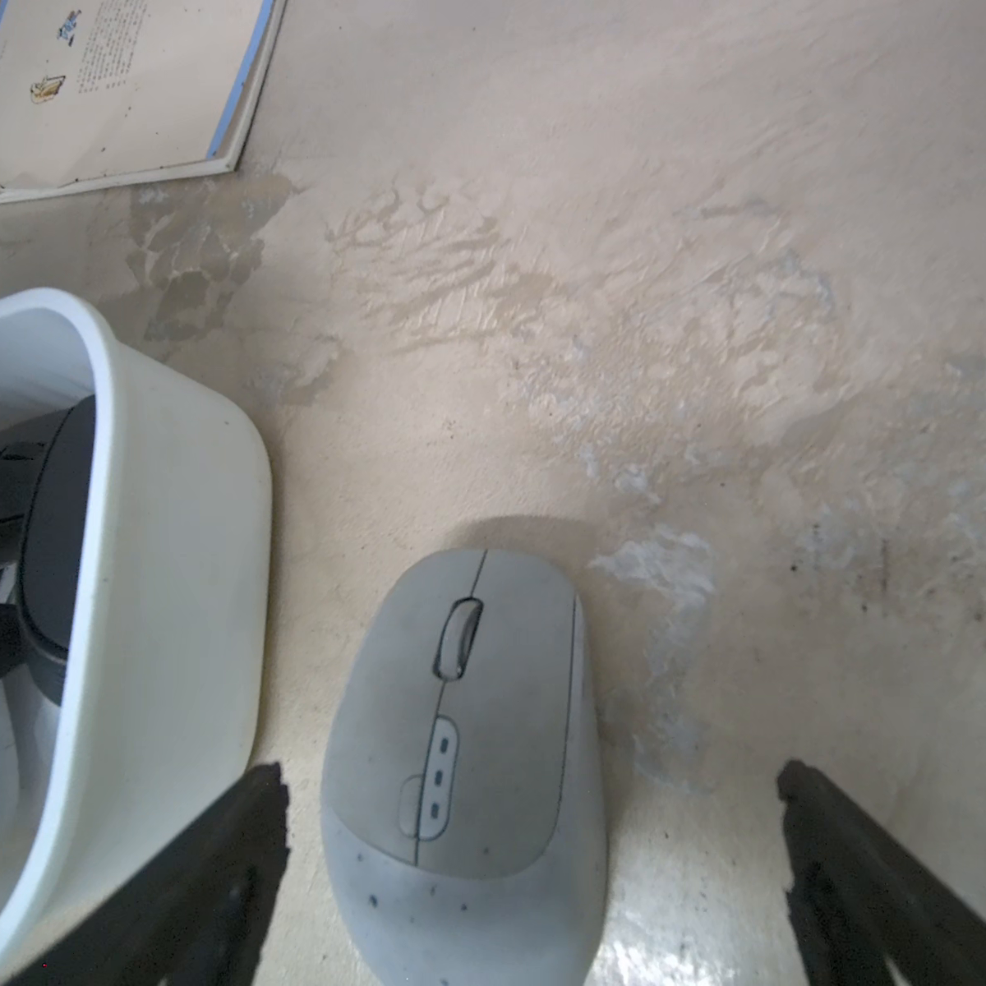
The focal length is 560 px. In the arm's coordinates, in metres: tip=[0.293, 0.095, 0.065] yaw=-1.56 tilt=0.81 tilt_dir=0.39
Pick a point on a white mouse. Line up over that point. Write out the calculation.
White mouse: at (462, 768)
Where the gripper would land: (582, 773)
Gap right in the picture ≈ -0.024 m
Gap up in the picture ≈ 0.000 m
Picture right, in the arm's axes = (cos(yaw), sin(yaw)) = (cos(-1.56), sin(-1.56)) = (0.011, -1.000)
Picture up, in the arm's axes = (-sin(yaw), cos(yaw)) = (1.000, 0.011)
Move = gap right × picture right + gap up × picture up = -0.024 × (0.011, -1.000) + 0.000 × (1.000, 0.011) = (0.000, 0.024) m
Goal = tip + move = (0.293, 0.095) + (0.000, 0.024) = (0.293, 0.119) m
Length of the move = √(0.000² + 0.024²) = 0.024 m
Already lined up (within 0.02 m)? 0.024 ≥ 0.02, so no
